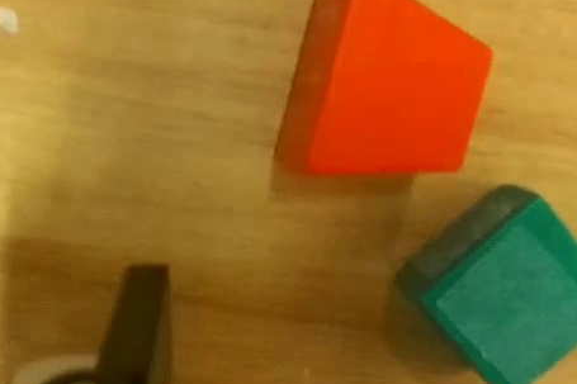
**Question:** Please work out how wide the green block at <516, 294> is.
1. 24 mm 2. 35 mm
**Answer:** 2

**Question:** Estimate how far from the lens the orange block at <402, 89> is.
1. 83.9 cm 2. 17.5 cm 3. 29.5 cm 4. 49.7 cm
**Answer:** 2

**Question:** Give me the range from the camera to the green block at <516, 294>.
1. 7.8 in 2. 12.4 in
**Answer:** 1

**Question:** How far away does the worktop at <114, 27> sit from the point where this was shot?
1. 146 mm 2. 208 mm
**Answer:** 2

